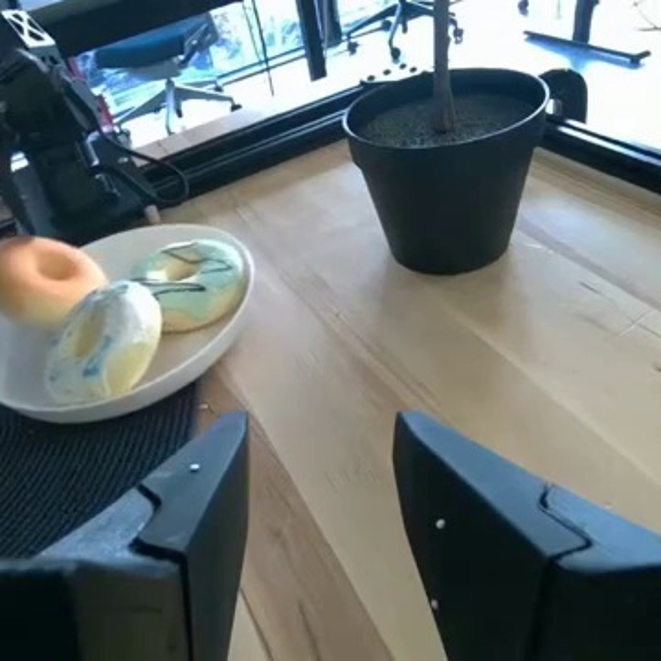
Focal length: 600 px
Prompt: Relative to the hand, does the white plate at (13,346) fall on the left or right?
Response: left

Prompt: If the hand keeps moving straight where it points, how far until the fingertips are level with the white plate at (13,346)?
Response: 276 mm

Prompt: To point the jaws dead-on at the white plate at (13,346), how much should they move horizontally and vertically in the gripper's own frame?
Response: 186 mm left, 93 mm down

